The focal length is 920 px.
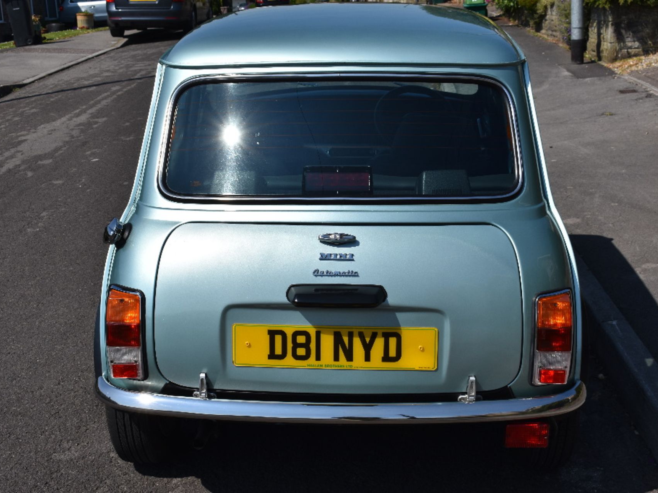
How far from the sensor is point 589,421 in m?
4.32

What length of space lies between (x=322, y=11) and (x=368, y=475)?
213 centimetres

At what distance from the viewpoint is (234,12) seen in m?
4.67

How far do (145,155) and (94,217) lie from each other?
4.30m

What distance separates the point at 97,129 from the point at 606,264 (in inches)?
304

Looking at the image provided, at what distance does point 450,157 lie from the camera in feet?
12.0

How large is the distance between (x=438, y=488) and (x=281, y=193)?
1348mm

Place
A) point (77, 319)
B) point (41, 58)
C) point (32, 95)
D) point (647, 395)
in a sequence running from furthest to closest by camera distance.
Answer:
point (41, 58) → point (32, 95) → point (77, 319) → point (647, 395)

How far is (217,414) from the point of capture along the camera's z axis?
3270 millimetres

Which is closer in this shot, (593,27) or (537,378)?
(537,378)

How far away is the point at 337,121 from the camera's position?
366 centimetres

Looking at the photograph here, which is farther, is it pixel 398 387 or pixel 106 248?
pixel 106 248

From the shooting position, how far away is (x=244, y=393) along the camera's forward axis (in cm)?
336

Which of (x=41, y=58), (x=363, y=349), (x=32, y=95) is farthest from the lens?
(x=41, y=58)

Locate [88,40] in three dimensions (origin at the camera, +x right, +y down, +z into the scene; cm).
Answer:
(-647, -554, 2457)

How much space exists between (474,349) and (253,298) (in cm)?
81

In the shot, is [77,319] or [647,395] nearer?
[647,395]

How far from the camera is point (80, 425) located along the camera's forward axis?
422 cm

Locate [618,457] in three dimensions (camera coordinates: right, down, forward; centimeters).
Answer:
(125, 92, 398)

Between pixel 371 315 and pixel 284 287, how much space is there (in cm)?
33

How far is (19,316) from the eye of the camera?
18.5ft

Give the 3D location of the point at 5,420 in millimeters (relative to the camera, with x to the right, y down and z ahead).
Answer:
(-1519, 821, 4300)

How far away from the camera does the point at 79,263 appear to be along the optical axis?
6.61m
